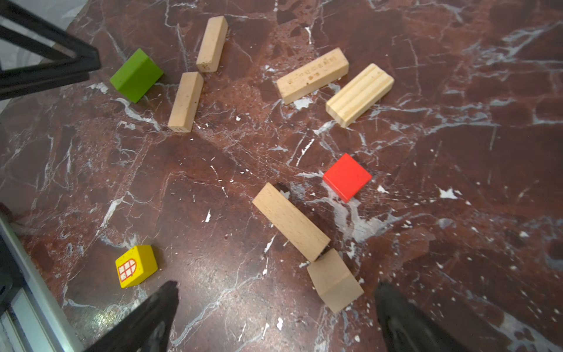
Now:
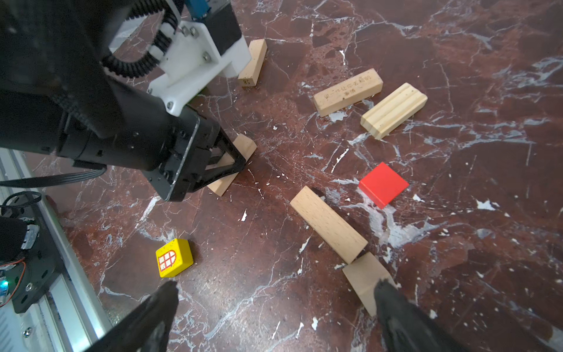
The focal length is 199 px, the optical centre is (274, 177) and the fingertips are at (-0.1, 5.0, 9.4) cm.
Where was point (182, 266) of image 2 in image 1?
[144, 275]
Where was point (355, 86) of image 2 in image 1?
[320, 69]
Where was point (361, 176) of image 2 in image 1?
[326, 168]
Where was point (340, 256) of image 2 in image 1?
[303, 255]
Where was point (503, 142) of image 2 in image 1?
[469, 125]
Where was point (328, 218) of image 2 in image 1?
[291, 216]
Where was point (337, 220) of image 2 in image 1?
[300, 218]
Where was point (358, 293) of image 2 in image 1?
[321, 291]
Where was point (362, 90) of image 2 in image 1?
[326, 74]
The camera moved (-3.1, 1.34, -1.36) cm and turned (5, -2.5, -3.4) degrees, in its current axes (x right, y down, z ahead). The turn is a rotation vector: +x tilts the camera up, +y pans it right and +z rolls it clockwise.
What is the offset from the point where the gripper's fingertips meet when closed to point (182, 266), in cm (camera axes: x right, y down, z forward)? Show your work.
Same point in image 1: (144, 275)
Lens distortion: small
With the camera's turn undone = (144, 275) rotated by (-5, 2.5, 3.4) degrees = (144, 286)
Shift in x = 144 − 182 = -38 px
Pixels from centre = 144 − 274 = -130 px
Depth = (focal length × move right − pixels from centre × move ahead) / shift = (199 × (-3.1) − (-130) × (-1.36)) / (-38) = (-616.9 − 176.8) / (-38) = -793.7 / (-38) = 20.9 cm
Right of the camera ≈ -9.6 cm
Down from the camera ≈ 8.8 cm
Offset = (right, down, depth) − fingertips = (-9.6, 8.8, 20.9) − (-0.1, 5.0, 9.4) = (-9.5, 3.8, 11.5) cm
If I closed now, would that point be between the fingertips? no
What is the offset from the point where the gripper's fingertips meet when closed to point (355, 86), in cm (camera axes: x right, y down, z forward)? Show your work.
Same point in image 1: (320, 69)
Lens distortion: small
With the camera's turn undone = (320, 69) rotated by (-5, 2.5, 3.4) degrees = (333, 92)
Shift in x = 333 − 355 = -22 px
Pixels from centre = 333 − 274 = 59 px
Depth = (focal length × move right − pixels from centre × move ahead) / shift = (199 × (-3.1) − 59 × (-1.36)) / (-22) = (-616.9 − (-80.24)) / (-22) = -536.66 / (-22) = 24.4 cm
Right of the camera ≈ 10.1 cm
Down from the camera ≈ -10.5 cm
Offset = (right, down, depth) − fingertips = (10.1, -10.5, 24.4) − (-0.1, 5.0, 9.4) = (10.2, -15.5, 15.0) cm
If I closed now, would that point be between the fingertips? no
